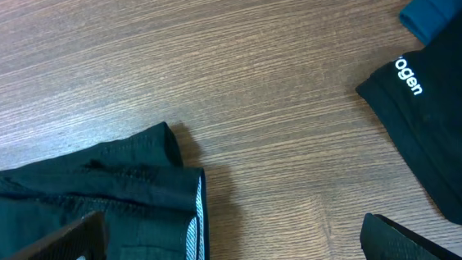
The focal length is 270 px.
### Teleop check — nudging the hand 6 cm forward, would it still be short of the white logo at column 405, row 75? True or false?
True

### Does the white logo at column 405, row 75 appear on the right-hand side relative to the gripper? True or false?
True

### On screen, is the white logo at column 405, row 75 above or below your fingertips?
Above

